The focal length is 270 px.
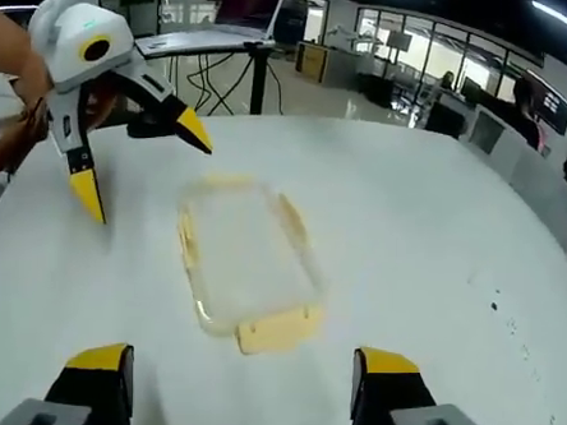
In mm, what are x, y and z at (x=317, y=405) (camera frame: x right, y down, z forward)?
(29, 128, 147)

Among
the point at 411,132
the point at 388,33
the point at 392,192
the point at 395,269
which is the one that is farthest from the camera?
the point at 388,33

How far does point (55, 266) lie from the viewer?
0.174 metres

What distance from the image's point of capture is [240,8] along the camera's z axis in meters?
0.515

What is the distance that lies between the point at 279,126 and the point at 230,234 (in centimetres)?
29.9

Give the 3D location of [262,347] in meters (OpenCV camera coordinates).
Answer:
(-0.012, 0.095, 0.173)

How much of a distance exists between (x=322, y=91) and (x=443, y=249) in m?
4.312

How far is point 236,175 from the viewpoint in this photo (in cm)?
33.2

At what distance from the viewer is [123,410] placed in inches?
2.32

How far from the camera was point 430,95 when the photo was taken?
3866 millimetres

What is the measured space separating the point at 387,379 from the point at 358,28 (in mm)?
6283

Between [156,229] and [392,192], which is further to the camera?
[392,192]

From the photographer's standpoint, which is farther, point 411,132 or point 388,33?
point 388,33

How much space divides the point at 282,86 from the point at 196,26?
8.936 feet

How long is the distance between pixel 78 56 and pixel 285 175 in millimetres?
276

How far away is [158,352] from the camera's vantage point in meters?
0.151

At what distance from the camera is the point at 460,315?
0.740ft

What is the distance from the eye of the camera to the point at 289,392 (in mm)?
151

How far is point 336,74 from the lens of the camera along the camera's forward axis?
4291 millimetres

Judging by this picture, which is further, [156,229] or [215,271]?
[156,229]

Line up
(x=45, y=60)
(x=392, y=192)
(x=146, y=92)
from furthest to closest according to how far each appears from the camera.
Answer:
(x=392, y=192) > (x=146, y=92) > (x=45, y=60)

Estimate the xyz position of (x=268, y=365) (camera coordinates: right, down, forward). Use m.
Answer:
(-0.007, 0.105, 0.164)

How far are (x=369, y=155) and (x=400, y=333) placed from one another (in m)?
0.343
